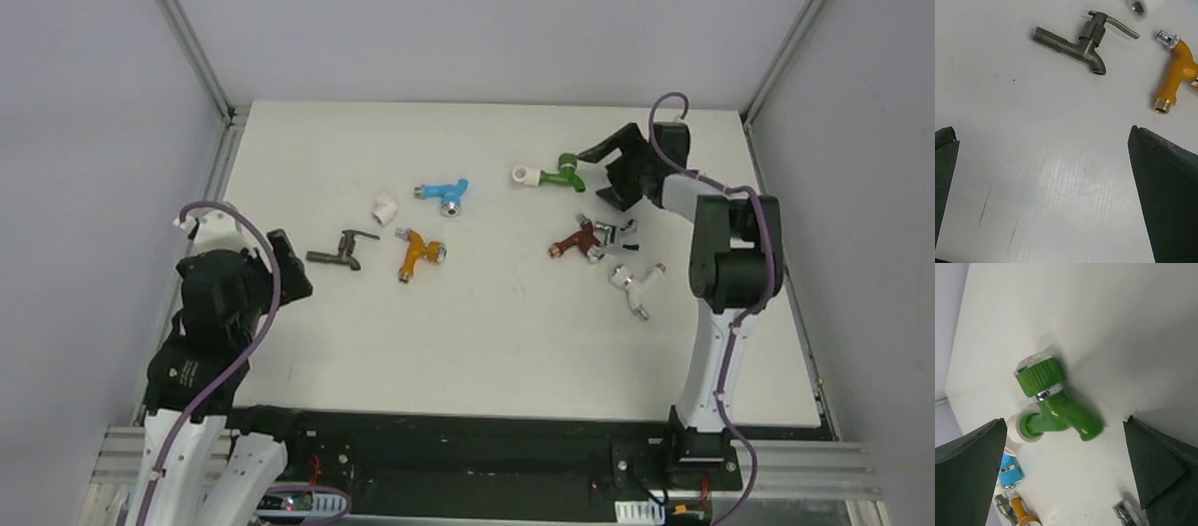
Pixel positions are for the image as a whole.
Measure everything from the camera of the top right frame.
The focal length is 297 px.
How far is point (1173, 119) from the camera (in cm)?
39.9
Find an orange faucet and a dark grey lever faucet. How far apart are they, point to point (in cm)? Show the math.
Orange faucet: pixel (1180, 71), depth ≈ 39.0 cm
Dark grey lever faucet: pixel (1083, 44), depth ≈ 37.9 cm
Difference in the image plane ≈ 13.5 cm
Depth difference = 39.0 - 37.9 = 1.1 cm
Distance = sqrt(difference in the image plane^2 + depth difference^2) = sqrt(13.5^2 + 1.1^2) = 13.5 cm
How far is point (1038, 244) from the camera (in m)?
0.342
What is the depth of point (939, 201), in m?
0.123
